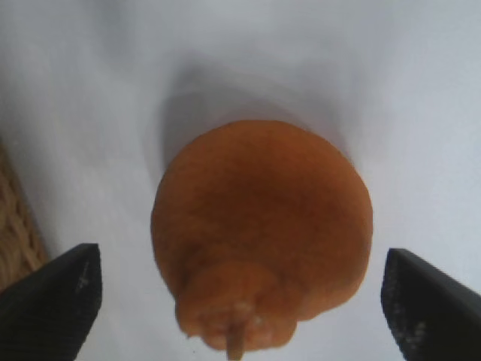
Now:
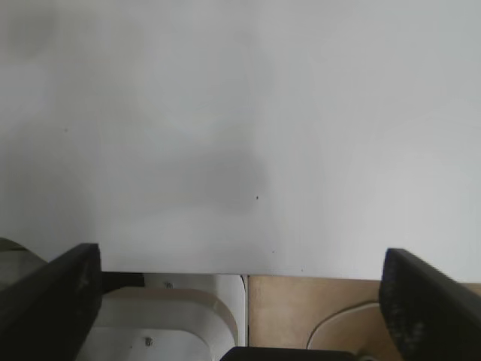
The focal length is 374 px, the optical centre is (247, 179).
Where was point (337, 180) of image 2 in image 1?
out of view
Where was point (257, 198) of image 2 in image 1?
out of view
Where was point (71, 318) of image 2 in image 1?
on the gripper
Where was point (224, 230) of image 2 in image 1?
out of view
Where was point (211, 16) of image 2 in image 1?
out of view
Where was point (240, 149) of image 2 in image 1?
out of view
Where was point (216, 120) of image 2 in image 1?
out of view
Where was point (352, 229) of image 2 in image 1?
out of view
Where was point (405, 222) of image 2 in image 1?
out of view
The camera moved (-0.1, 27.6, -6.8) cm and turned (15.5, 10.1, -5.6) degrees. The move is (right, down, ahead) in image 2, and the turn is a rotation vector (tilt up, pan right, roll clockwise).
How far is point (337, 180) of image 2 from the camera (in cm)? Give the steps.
Match in image 1: out of view, so can't triangulate
Depth by eye ~ 24.5 cm
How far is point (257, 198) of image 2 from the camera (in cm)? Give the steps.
Match in image 1: out of view, so can't triangulate
Depth by eye ~ 24.9 cm
